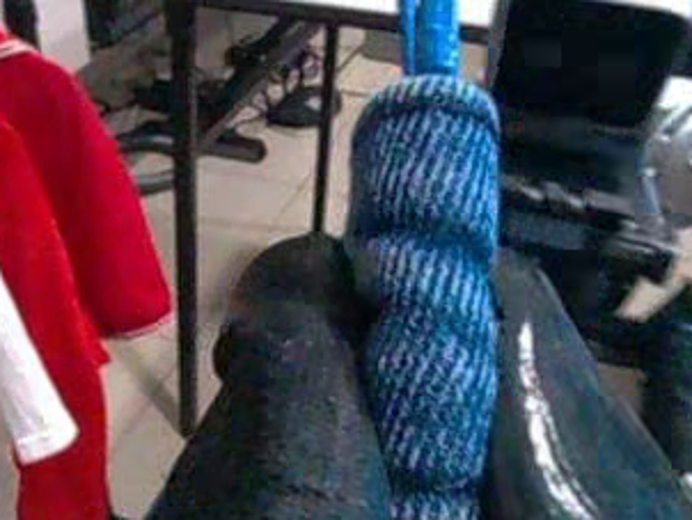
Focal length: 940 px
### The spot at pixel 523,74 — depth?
23.9 cm.

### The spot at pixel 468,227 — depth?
7.7 cm.

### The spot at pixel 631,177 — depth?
24.5 cm.

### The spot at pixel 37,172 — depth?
69.0 cm.

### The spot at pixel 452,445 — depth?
6.8 cm.

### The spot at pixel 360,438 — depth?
6.6 cm.

